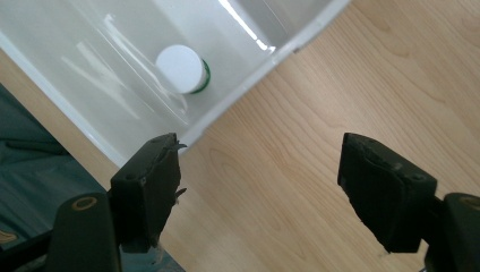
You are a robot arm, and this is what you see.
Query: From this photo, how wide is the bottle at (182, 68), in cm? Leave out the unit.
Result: 3.5
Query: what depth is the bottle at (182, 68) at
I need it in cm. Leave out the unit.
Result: 20.9
